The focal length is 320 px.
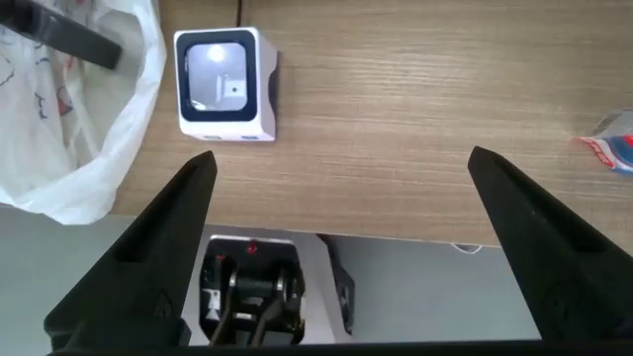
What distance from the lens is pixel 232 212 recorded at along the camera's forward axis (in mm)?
394

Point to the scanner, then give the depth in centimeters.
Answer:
(226, 84), 33.0 centimeters

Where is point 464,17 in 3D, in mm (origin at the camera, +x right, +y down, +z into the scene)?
(162, -172, 354)

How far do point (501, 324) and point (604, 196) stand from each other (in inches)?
36.71

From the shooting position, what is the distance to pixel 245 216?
1.286ft

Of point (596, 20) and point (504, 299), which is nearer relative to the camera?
point (596, 20)

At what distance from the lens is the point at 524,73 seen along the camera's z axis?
1.133ft

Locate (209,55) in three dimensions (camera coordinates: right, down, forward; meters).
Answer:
(-0.109, -0.120, 0.329)

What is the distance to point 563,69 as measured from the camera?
340 millimetres

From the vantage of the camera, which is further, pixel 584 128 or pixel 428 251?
pixel 428 251

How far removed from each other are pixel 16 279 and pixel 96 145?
1.394 meters

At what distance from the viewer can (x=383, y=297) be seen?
1.123 m

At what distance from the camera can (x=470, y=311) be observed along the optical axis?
1.085 m

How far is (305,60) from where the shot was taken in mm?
380

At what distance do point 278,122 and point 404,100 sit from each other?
0.146 metres

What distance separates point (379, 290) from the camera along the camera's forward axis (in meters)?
1.124

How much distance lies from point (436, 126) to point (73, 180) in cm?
39.3
